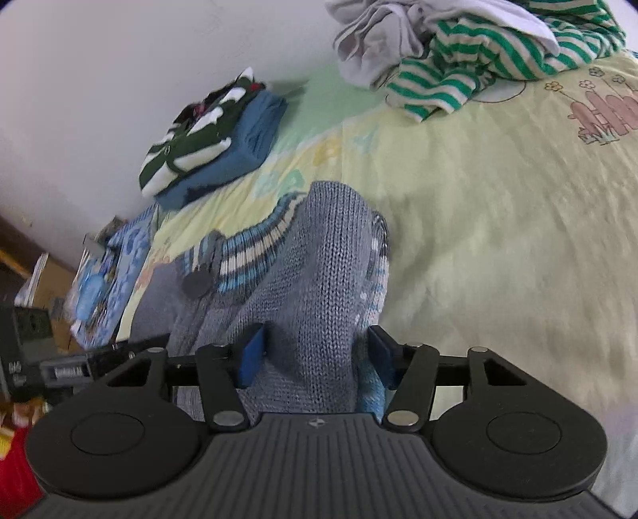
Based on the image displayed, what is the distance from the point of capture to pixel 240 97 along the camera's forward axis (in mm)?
366

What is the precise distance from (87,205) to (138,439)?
1.23 metres

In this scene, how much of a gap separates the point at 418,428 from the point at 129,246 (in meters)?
0.79

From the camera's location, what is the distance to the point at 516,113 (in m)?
0.18

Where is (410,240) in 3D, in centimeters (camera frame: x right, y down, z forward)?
(5.9, -1.1, 18.4)

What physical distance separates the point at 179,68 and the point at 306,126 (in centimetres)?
34.1

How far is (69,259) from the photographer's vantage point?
52.43 inches

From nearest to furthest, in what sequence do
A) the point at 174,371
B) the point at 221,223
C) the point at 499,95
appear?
1. the point at 174,371
2. the point at 499,95
3. the point at 221,223

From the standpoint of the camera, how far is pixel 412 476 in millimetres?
40

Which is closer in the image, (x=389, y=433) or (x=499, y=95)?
(x=389, y=433)

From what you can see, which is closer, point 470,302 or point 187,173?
point 470,302

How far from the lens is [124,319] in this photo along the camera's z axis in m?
0.42

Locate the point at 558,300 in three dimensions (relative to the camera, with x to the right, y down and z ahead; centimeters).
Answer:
(11.9, 2.1, 11.0)

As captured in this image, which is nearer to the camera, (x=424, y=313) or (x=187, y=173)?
(x=424, y=313)

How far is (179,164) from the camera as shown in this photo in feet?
1.21

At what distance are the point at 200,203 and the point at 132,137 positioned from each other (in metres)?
0.41

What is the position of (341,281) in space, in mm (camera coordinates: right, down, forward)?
(9, 8, 107)

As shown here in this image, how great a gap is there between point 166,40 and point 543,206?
63.1 centimetres

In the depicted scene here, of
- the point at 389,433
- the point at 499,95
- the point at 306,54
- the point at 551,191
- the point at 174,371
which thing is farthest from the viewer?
the point at 306,54

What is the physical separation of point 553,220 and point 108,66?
0.79 m

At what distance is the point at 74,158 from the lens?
2.214 ft

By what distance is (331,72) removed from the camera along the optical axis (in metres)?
0.42

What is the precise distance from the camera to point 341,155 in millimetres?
283
